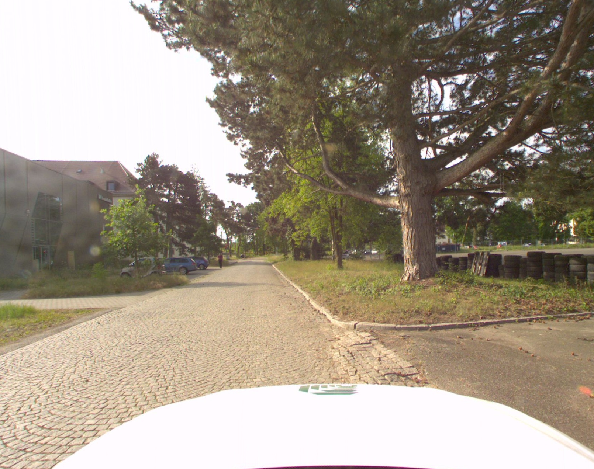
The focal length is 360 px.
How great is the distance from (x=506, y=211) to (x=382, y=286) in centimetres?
776

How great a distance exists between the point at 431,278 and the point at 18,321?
10.9 meters

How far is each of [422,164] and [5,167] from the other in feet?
109

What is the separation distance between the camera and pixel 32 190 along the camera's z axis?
109 ft

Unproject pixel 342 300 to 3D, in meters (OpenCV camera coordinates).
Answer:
(1.24, 1.72, 9.25)

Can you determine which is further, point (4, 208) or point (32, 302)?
point (4, 208)

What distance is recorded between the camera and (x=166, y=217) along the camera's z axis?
63269 mm

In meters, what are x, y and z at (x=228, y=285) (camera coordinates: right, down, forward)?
(-3.31, 2.53, 18.06)

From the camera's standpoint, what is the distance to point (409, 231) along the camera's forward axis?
10.2 meters

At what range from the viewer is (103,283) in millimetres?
16867

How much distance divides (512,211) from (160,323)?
44.3 feet

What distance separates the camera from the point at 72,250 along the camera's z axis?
39408 mm

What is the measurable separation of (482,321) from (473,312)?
0.42m

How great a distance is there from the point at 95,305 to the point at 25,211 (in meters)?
26.1

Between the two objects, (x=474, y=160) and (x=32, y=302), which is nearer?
(x=474, y=160)

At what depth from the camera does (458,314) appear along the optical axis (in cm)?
673

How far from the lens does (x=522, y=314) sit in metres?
6.66

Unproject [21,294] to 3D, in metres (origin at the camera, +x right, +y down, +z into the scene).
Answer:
(-11.80, 2.61, 16.36)

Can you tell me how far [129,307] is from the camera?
11.5 m

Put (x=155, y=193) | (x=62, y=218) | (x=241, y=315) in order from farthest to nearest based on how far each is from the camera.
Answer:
(x=155, y=193)
(x=62, y=218)
(x=241, y=315)

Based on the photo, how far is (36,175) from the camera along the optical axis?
112 feet

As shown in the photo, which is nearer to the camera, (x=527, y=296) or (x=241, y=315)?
(x=527, y=296)

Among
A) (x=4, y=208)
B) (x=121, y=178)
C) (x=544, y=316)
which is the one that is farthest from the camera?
(x=121, y=178)
